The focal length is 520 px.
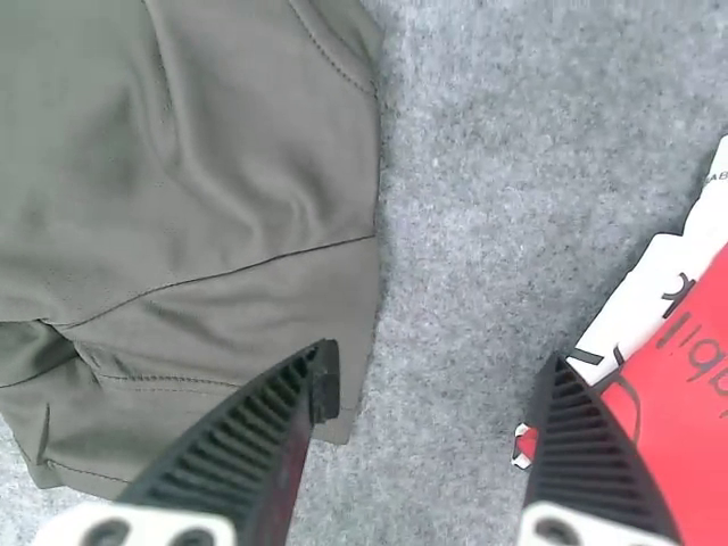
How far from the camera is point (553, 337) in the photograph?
0.232 meters

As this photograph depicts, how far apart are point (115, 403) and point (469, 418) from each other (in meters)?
0.164

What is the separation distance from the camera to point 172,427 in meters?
0.242

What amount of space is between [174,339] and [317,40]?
0.141 metres

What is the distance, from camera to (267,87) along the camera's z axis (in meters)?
0.203

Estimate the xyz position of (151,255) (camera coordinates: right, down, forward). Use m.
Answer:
(-0.088, -0.006, 0.220)

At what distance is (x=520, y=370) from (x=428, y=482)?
71mm

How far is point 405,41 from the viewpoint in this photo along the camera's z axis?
203 mm

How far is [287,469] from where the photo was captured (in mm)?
100

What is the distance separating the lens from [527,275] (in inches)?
8.89

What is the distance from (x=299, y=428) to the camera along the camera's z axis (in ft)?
0.363

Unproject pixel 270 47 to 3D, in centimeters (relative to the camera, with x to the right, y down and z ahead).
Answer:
(-3.5, -8.6, 20.1)

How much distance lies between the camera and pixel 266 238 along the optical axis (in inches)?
8.57

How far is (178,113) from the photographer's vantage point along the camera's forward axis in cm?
20.4

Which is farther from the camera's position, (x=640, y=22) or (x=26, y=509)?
(x=26, y=509)

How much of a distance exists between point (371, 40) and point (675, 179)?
5.42 inches

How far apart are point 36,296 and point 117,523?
183 millimetres

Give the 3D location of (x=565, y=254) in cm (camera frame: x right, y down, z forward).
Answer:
(8.9, -0.6, 22.3)

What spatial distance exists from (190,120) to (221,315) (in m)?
0.083
